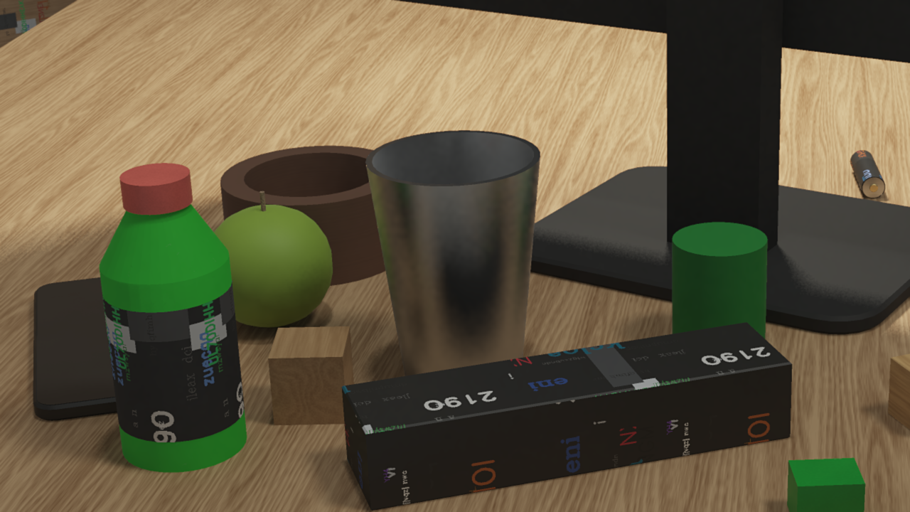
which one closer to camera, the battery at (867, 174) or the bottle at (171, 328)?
The bottle.
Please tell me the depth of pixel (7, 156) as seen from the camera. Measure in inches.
48.2 inches.
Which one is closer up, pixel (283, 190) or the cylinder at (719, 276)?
The cylinder at (719, 276).
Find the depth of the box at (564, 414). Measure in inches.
29.9 inches.
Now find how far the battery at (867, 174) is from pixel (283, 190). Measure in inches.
13.7 inches.
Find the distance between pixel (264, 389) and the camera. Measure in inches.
34.1 inches.
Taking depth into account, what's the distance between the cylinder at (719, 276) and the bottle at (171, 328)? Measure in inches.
10.3 inches.
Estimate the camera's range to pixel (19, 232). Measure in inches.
42.7 inches.
